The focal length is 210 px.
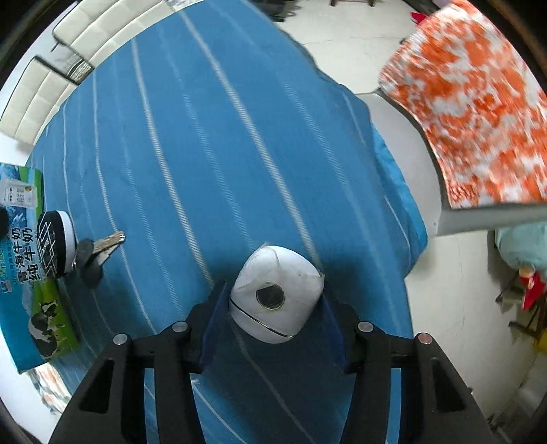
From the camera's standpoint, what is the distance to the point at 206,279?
130 mm

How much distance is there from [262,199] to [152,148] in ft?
0.31

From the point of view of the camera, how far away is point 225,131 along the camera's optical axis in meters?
0.12

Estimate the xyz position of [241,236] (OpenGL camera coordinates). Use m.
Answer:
(-0.018, -0.002, -0.126)

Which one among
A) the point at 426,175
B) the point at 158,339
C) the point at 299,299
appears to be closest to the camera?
the point at 158,339

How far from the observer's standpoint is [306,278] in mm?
104

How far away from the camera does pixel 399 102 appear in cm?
35.5

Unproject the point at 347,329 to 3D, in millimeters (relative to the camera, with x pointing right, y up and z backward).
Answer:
(30, -39, -73)

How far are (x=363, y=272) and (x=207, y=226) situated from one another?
10.2 cm

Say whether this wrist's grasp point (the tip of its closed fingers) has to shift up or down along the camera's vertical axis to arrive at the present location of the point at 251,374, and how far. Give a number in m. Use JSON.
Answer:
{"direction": "down", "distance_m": 0.069}

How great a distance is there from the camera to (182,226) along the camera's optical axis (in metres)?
0.13

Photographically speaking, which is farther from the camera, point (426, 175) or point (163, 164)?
point (426, 175)

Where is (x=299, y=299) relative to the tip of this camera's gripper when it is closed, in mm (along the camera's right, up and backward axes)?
(13, 4, 29)

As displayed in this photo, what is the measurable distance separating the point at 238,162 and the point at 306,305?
92 millimetres

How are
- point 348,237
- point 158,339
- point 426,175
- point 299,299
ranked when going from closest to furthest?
1. point 158,339
2. point 299,299
3. point 348,237
4. point 426,175

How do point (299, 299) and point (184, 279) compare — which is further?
point (184, 279)

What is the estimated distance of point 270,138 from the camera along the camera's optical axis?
12.2 cm

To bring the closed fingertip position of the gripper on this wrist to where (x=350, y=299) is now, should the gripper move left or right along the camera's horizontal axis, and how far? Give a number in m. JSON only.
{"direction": "right", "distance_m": 0.049}

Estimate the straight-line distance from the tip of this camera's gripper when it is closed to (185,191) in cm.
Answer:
8.6

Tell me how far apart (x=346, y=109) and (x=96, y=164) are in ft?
1.28

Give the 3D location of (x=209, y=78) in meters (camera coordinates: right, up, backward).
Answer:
(-0.047, 0.118, -0.125)

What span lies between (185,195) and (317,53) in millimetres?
1054

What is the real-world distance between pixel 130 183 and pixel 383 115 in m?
0.50

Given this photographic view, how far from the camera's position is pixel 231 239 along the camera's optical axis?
127 millimetres

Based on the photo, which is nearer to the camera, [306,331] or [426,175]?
[306,331]

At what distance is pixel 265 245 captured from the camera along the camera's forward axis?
12.5cm

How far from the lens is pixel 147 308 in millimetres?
136
